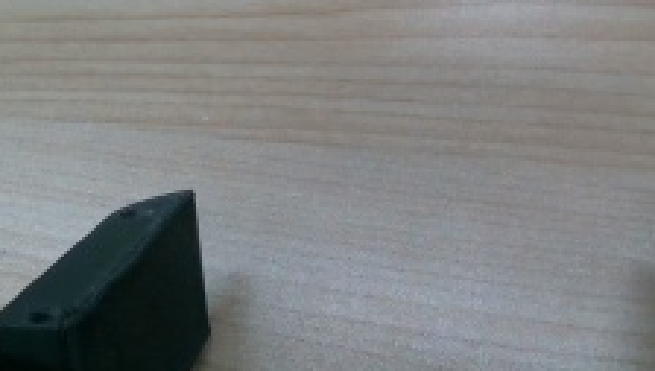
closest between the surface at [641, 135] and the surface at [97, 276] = the surface at [97, 276]
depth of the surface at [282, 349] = 10 cm
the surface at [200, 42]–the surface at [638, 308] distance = 10 cm
